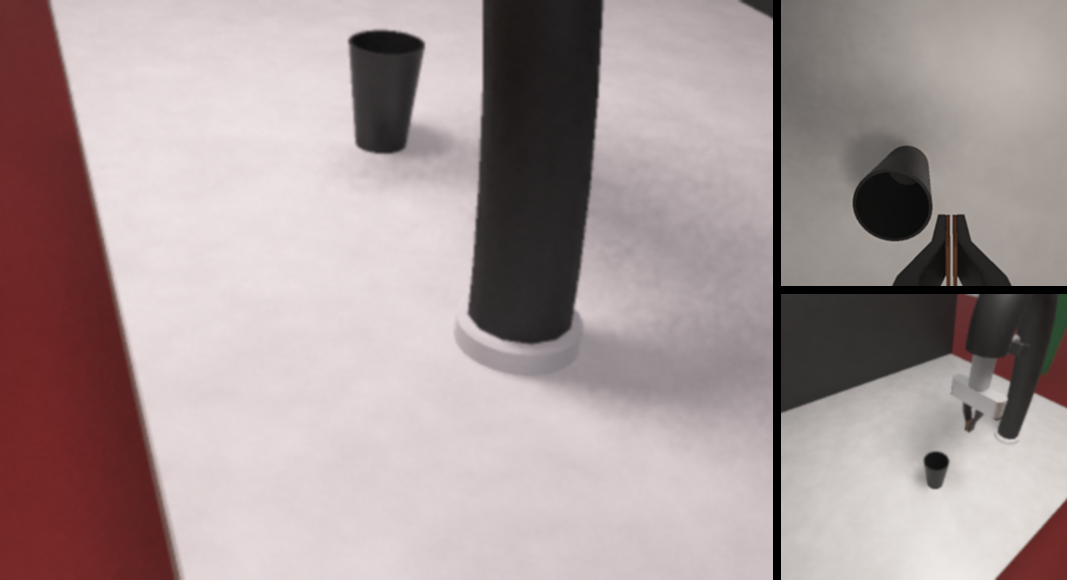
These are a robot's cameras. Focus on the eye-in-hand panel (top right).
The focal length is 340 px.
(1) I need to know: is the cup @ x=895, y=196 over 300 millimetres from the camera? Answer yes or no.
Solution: Yes.
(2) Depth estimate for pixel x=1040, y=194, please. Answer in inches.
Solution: 15.6 inches.
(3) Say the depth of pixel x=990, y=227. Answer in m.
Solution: 0.414 metres.
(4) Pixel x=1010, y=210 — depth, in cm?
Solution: 40.5 centimetres.
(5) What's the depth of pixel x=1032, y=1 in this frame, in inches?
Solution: 13.3 inches.
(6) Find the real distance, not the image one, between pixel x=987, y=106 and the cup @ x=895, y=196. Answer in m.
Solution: 0.140 metres.
